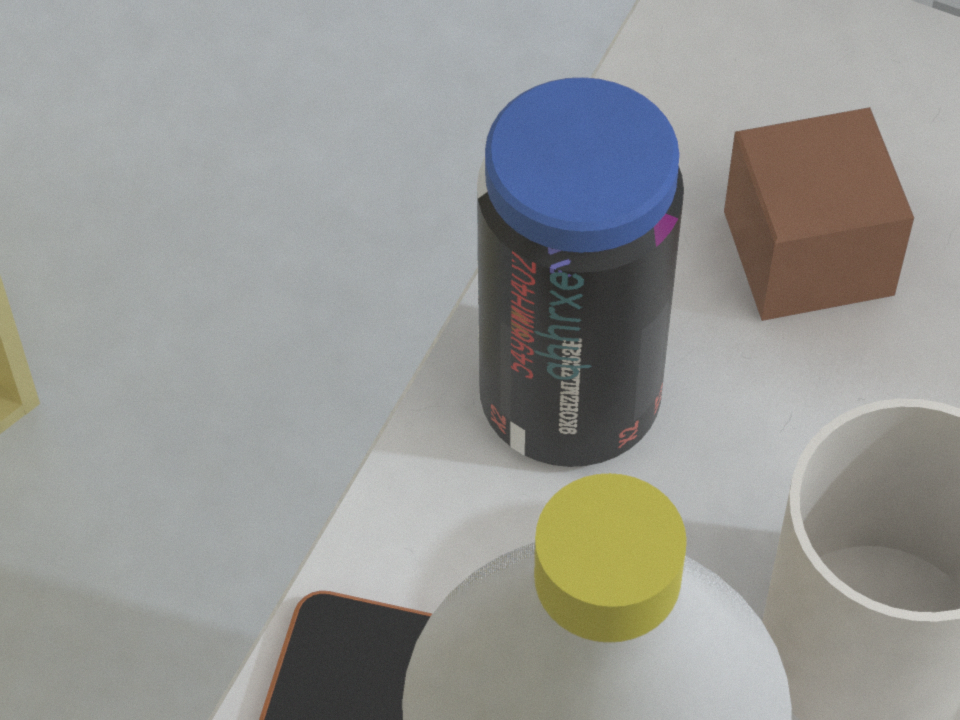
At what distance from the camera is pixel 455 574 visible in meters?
0.812

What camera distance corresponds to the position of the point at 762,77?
3.055 feet

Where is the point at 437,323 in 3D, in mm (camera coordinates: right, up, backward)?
(-35, 30, -1924)

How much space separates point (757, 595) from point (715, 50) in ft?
0.800

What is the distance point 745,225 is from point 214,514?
1.025 metres

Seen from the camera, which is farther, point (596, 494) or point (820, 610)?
point (820, 610)

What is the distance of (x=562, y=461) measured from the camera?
0.825m

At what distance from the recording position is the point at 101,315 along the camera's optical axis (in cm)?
193.0

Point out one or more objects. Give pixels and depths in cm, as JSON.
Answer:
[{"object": "jar", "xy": [576, 269], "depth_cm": 72.7}]

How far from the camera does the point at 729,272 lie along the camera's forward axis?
880mm

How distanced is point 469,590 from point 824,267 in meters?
0.351

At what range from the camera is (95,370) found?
190.1 cm

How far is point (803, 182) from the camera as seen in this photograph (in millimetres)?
838

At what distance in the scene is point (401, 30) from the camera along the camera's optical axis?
2.095 meters

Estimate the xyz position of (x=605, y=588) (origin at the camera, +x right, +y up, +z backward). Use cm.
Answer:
(2.5, -4.5, -45.9)

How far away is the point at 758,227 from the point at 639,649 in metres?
0.391

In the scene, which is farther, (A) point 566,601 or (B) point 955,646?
(B) point 955,646

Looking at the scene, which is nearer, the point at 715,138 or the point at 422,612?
the point at 422,612
